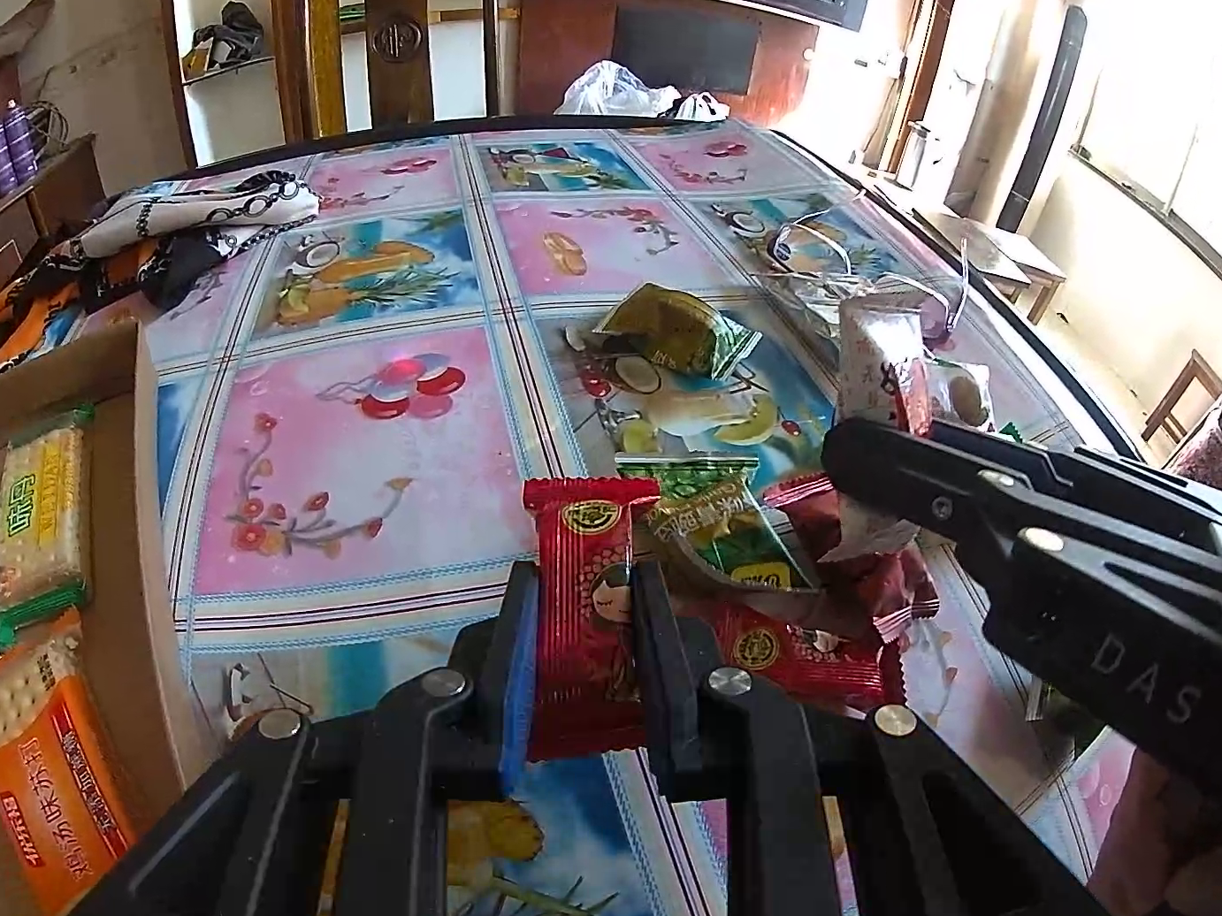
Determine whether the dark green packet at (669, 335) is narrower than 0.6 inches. No.
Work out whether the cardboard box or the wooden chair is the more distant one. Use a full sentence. Of the cardboard box and the wooden chair, the more distant from the viewpoint is the wooden chair.
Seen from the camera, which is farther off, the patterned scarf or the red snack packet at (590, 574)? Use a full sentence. Of the patterned scarf and the red snack packet at (590, 574), the more distant from the viewpoint is the patterned scarf.
